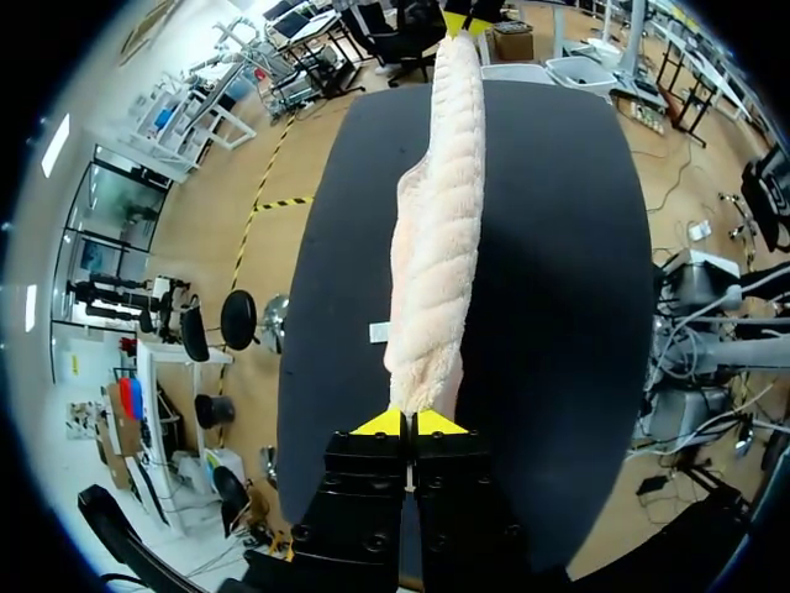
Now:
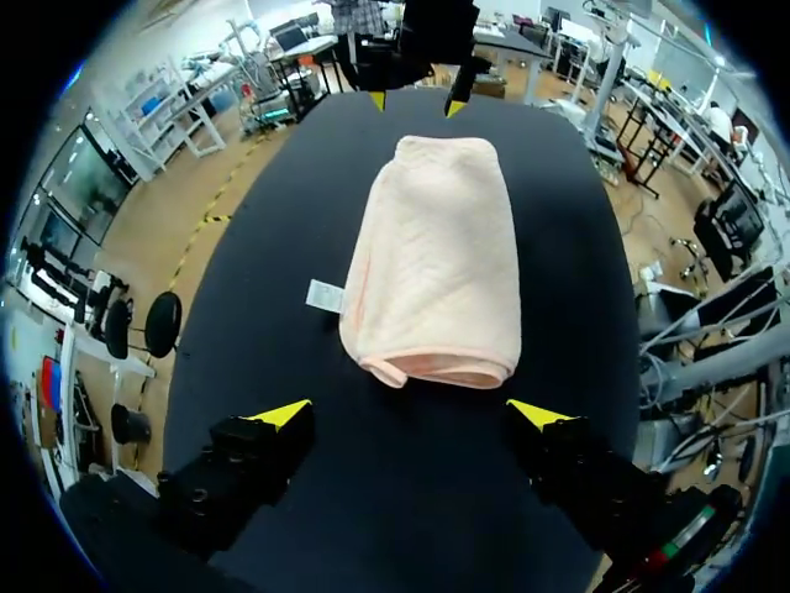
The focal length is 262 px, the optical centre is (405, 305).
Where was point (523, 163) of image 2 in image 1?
[561, 174]
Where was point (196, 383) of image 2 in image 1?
[304, 394]
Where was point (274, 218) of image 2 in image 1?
[341, 253]
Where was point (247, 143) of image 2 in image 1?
[278, 126]
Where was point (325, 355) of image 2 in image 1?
hidden
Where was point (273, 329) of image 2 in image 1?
[363, 352]
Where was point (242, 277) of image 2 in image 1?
[327, 310]
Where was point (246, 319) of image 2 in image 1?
[338, 345]
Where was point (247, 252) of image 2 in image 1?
[325, 287]
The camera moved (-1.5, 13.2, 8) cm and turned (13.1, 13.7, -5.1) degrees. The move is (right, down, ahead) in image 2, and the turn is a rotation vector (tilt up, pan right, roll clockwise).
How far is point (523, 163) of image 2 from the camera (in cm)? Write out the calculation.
Same point in image 1: (561, 174)
Lens distortion: too large to triangulate
Depth ~ 37.6 cm
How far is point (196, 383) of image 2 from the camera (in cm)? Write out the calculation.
Same point in image 1: (304, 394)
Lens distortion: too large to triangulate
Depth ~ 27.1 cm
